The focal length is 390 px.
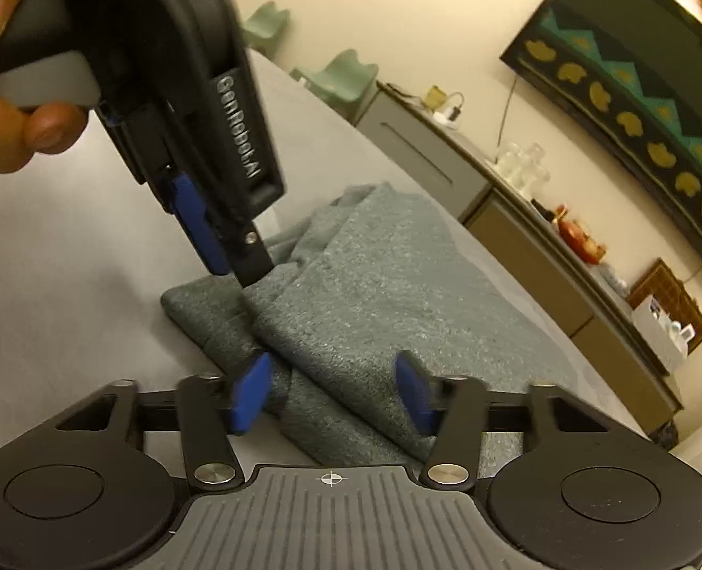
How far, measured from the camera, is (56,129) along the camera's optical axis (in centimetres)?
9.3

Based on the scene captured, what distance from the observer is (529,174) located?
53.76 inches

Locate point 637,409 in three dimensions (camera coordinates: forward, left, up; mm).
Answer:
(1131, -1063, -466)

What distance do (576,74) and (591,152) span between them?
33.4 centimetres

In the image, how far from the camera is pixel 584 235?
1.33 m

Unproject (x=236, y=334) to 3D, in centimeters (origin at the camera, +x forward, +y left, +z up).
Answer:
(17.2, 5.1, -2.2)

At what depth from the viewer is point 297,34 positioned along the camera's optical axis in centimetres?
195.7

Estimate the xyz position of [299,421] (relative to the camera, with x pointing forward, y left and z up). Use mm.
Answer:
(160, 21, -57)

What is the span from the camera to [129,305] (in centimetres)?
16.4

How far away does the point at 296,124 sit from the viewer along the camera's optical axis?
0.47 meters

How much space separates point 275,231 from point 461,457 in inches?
9.25

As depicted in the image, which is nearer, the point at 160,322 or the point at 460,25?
the point at 160,322

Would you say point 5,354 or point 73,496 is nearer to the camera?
point 73,496

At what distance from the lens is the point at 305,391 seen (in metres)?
0.16

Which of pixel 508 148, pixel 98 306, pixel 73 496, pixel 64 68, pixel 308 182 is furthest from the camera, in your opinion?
pixel 508 148

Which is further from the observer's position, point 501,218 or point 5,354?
point 501,218

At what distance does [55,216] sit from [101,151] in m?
0.08

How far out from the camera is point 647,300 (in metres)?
1.15

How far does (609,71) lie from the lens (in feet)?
3.87

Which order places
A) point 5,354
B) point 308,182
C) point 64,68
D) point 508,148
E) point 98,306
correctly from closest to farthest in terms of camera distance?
point 64,68, point 5,354, point 98,306, point 308,182, point 508,148

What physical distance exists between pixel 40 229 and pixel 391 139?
1482 mm

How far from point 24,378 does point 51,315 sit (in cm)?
3.4

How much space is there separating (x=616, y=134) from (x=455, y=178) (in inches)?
28.66
